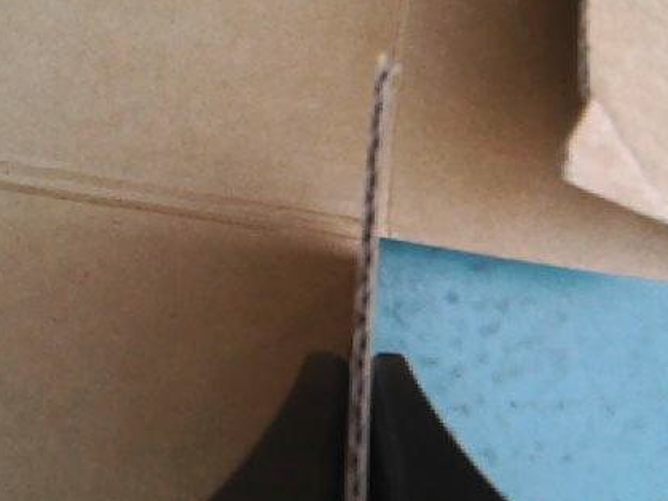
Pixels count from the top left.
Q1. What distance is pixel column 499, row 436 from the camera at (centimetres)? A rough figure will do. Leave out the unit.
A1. 22

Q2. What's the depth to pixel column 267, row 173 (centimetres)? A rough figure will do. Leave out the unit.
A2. 20

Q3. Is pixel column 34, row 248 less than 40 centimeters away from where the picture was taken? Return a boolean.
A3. True

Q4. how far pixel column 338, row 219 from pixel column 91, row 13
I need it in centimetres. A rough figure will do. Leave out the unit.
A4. 8

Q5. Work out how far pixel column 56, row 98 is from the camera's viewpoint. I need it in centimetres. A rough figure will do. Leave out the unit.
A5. 19

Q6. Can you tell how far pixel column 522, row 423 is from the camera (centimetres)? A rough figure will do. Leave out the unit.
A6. 22

